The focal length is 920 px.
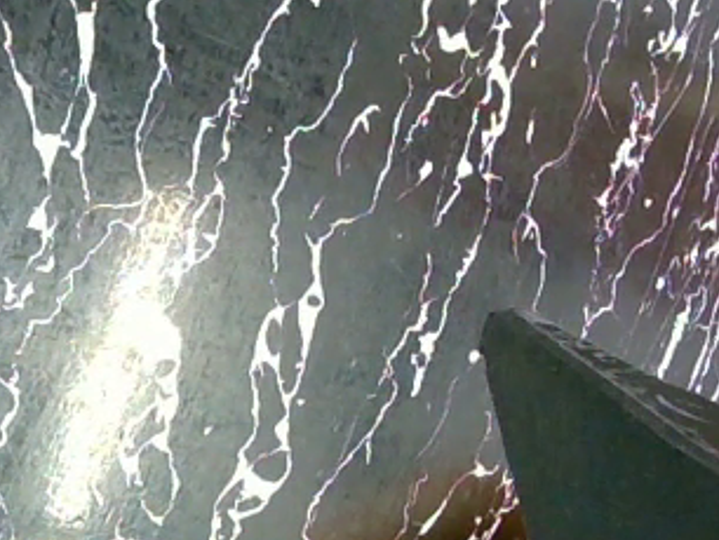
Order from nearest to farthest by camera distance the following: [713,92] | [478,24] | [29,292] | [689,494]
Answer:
1. [689,494]
2. [29,292]
3. [478,24]
4. [713,92]

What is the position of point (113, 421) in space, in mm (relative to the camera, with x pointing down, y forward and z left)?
(47, 280, 76)

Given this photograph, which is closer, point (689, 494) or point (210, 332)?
point (689, 494)

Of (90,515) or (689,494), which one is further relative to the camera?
(90,515)

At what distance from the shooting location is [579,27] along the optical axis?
0.382 metres

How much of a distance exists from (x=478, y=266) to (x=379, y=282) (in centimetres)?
5.4

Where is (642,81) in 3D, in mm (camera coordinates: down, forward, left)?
(-85, 422, -125)

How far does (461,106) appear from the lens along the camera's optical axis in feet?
1.139

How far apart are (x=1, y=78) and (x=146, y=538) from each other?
0.160 meters

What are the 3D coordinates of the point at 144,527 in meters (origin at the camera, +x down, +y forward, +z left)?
(0.084, 0.300, 0.071)

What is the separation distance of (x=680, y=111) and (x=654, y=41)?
4.4 cm

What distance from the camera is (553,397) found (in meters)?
0.129

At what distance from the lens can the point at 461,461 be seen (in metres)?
0.407

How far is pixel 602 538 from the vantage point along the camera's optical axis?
11.4cm

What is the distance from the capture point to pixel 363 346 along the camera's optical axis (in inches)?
13.64

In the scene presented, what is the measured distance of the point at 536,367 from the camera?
0.441 feet

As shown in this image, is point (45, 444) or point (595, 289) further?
point (595, 289)

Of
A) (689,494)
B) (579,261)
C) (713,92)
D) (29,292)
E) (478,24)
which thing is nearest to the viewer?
(689,494)

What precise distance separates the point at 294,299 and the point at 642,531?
219 mm

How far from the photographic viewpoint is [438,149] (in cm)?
34.4

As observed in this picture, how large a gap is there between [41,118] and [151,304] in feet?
0.226

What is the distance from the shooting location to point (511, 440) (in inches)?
5.73

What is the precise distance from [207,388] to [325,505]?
83 mm
